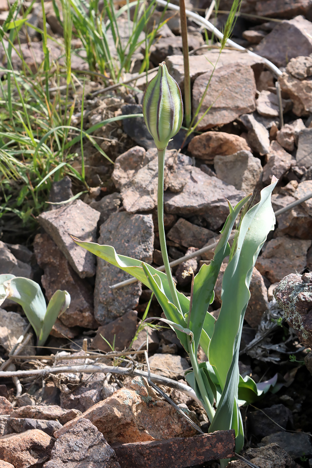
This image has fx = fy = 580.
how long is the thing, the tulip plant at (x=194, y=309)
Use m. 0.262 metres
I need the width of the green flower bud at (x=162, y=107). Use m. 0.023 metres
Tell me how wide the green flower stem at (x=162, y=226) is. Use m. 0.004 metres
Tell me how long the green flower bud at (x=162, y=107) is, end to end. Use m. 0.050 metres
